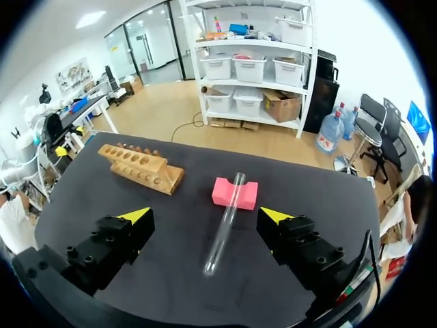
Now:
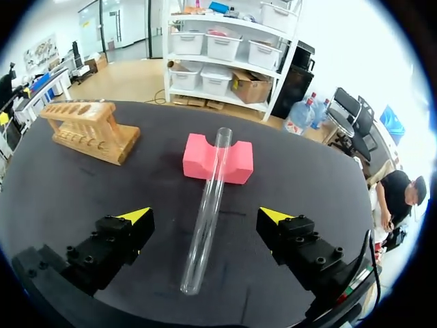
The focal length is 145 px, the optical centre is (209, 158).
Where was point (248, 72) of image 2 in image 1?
[277, 91]
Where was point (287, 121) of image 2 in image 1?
[319, 136]
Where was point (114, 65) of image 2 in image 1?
[150, 87]
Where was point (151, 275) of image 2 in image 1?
[186, 263]
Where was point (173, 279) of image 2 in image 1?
[199, 267]
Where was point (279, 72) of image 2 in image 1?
[306, 88]
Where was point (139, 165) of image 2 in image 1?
[184, 195]
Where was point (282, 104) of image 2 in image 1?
[313, 117]
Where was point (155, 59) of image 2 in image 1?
[189, 81]
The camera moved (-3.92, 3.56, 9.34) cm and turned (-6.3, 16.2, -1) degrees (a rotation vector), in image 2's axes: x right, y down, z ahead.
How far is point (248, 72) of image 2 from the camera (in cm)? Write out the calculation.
In image 1: (277, 91)
Lens distortion: too large to triangulate
Depth ≈ 131.2 cm
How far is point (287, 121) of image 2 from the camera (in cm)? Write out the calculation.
In image 1: (319, 136)
Lens distortion: too large to triangulate
Depth ≈ 138.1 cm
